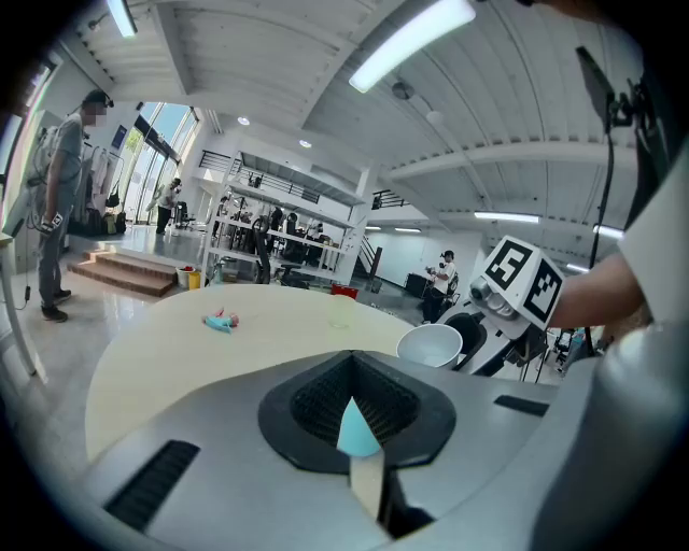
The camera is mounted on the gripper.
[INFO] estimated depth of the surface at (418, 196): 346 cm
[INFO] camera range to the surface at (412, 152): 217 cm
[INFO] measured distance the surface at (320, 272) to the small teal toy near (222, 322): 210 cm
